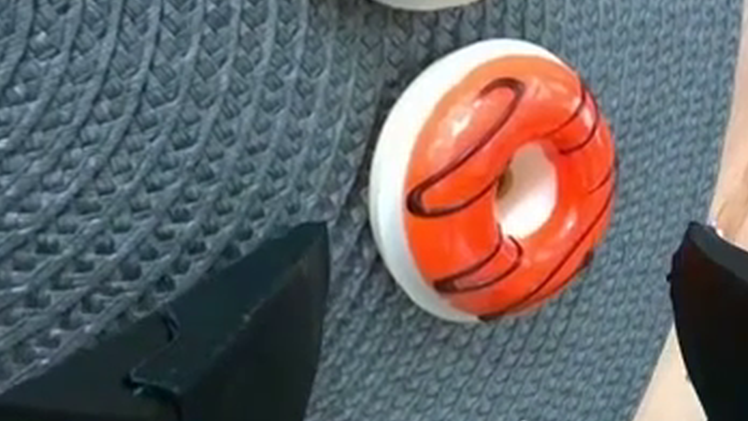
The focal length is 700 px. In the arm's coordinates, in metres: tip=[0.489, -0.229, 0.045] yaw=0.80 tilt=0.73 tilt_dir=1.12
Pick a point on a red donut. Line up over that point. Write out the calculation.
Red donut: pixel (497, 187)
Going straight down, the gripper lands at: (479, 253)
Error right in the picture ~ 0.004 m
Error up in the picture ~ 0.010 m
Picture right, in the arm's axes = (cos(yaw), sin(yaw)) = (cos(0.80), sin(0.80)) = (0.697, 0.717)
Picture up, in the arm's axes = (-sin(yaw), cos(yaw)) = (-0.717, 0.697)
Move = error right * picture right + error up * picture up = 0.004 * (0.697, 0.717) + 0.010 * (-0.717, 0.697) = (-0.004, 0.010) m
Goal = tip + move = (0.489, -0.229) + (-0.004, 0.010) = (0.485, -0.219) m
Distance to move = sqrt((-0.004)**2 + 0.010**2) = 0.011 m
Lined up already (within 0.02 m)? 0.011 < 0.02, so yes
